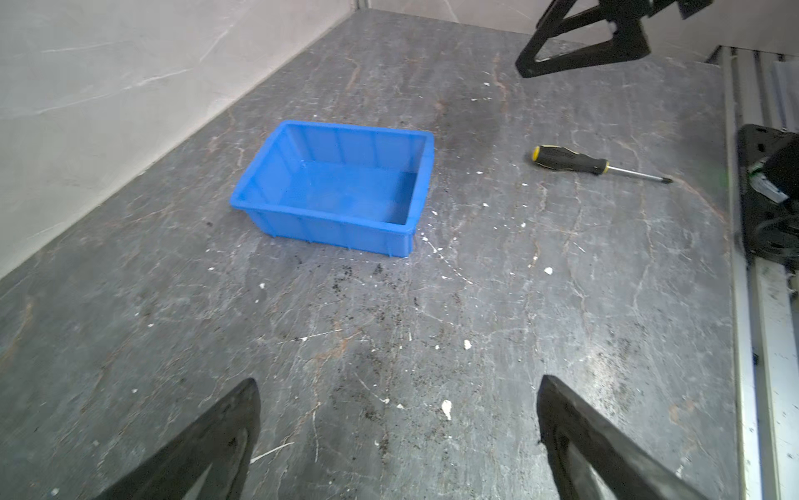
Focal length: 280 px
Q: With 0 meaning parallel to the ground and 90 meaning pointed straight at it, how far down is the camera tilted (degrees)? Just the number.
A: 57
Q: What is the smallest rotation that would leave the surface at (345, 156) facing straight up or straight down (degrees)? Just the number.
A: 89
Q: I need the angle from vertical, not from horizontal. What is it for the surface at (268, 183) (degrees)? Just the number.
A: 2
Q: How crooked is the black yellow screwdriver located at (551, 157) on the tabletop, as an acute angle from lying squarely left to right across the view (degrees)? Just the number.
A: 15
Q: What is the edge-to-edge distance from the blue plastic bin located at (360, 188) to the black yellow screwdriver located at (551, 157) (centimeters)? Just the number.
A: 13.8
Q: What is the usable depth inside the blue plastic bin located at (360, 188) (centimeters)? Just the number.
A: 5.9
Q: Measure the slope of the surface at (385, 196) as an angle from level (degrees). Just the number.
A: 2
